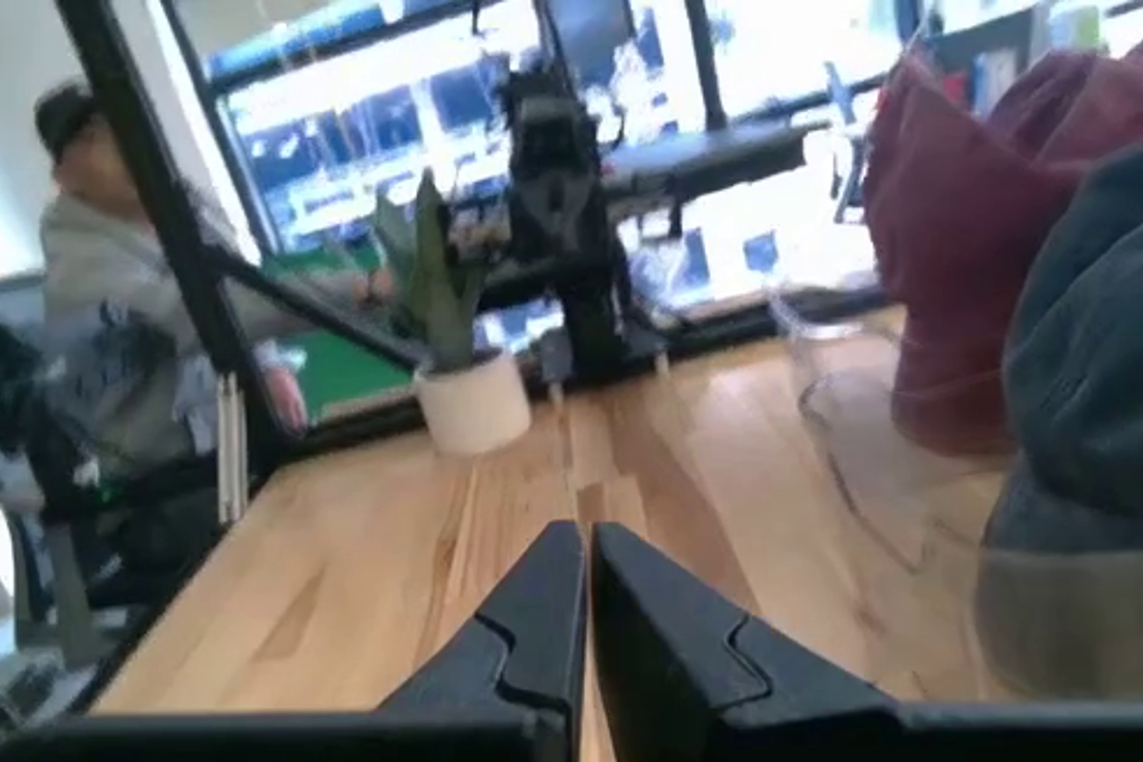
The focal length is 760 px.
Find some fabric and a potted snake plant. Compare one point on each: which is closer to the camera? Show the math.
Fabric: pixel (971, 182), depth ≈ 36.7 cm
Potted snake plant: pixel (466, 383), depth ≈ 68.5 cm
Comparison: 36.7 < 68.5
Answer: fabric
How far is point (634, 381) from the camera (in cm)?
76.3
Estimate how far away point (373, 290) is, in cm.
73.0
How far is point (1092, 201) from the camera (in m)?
0.308
